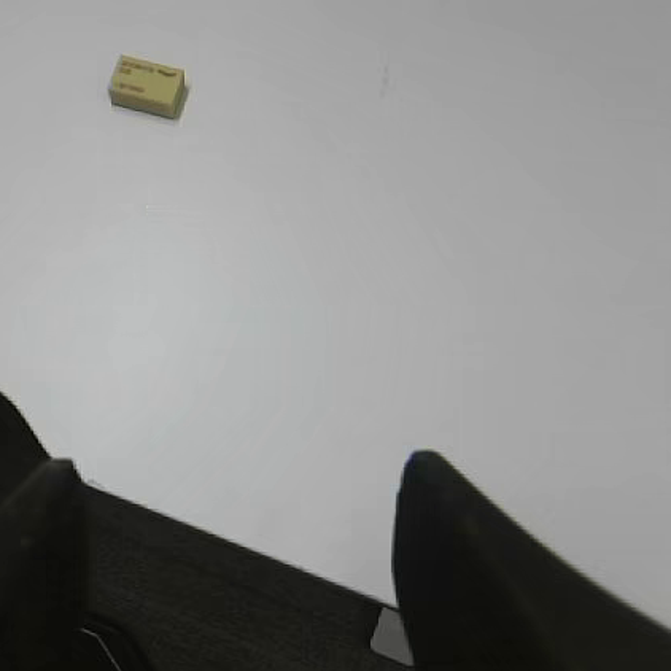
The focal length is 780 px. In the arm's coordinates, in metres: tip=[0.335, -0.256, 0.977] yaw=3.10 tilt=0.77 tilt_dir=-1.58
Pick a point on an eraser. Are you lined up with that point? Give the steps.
Eraser: pixel (145, 86)
Going straight down, the gripper lands at: (255, 617)
Error right in the picture: about -0.045 m
Error up in the picture: about 0.222 m
Picture right, in the arm's axes = (cos(yaw), sin(yaw)) = (cos(3.10), sin(3.10)) = (-0.999, 0.042)
Picture up, in the arm's axes = (-sin(yaw), cos(yaw)) = (-0.042, -0.999)
Move = error right * picture right + error up * picture up = -0.045 * (-0.999, 0.042) + 0.222 * (-0.042, -0.999) = (0.036, -0.224) m
New position = tip + move = (0.335, -0.256) + (0.036, -0.224) = (0.371, -0.480) m
Distance to move = sqrt(0.036^2 + (-0.224)^2) = 0.227 m
Lined up (within 0.02 m)? 0.227 >= 0.02, so no
